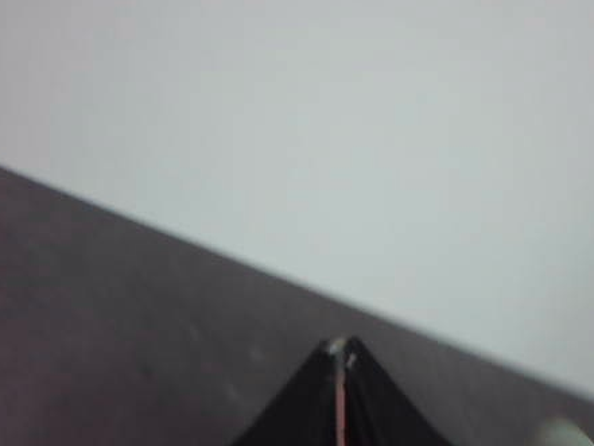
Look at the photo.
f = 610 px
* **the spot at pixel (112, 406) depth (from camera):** 0.490 m
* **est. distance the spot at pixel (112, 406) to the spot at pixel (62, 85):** 0.409 m
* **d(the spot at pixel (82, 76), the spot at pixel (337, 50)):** 0.298 m
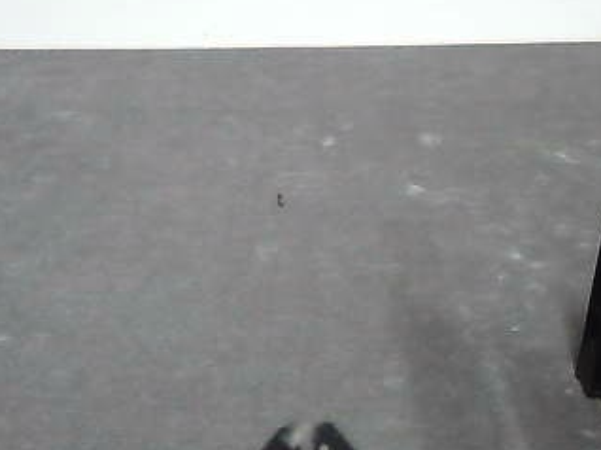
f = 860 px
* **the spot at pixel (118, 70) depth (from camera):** 0.679 m
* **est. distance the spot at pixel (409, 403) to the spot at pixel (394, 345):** 0.038 m
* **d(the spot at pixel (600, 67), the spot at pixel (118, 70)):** 0.375 m
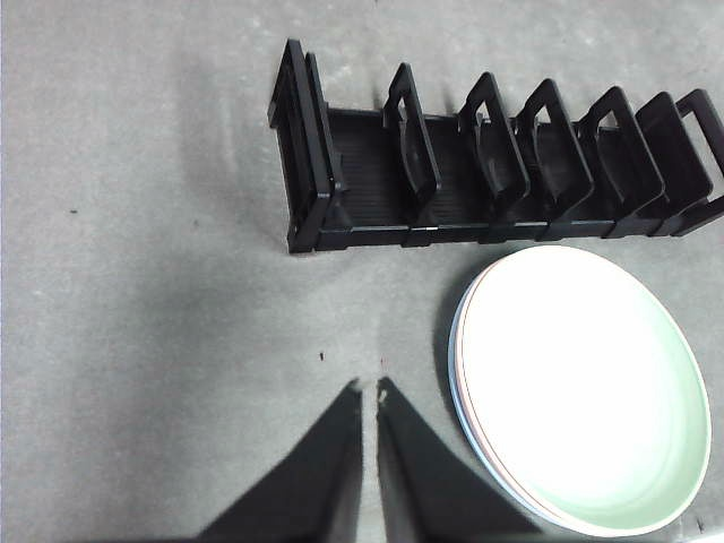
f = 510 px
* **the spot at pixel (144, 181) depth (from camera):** 0.346 m
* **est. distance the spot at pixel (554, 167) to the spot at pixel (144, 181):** 0.343 m
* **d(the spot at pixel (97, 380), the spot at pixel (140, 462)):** 0.052 m
